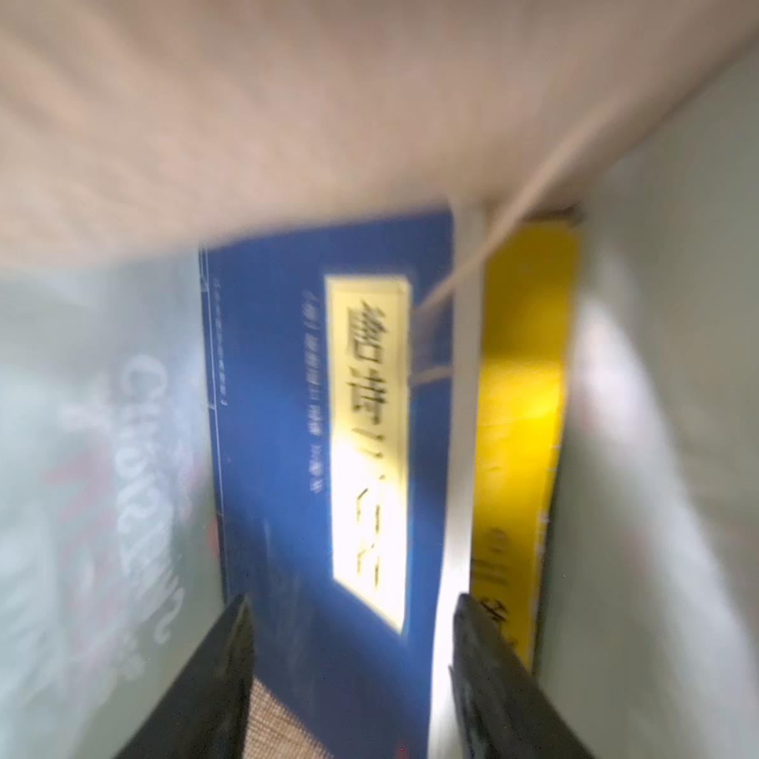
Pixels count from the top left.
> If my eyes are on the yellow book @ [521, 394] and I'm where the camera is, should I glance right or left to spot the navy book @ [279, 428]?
left
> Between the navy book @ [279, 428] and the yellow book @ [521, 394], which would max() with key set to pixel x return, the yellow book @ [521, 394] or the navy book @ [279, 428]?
the yellow book
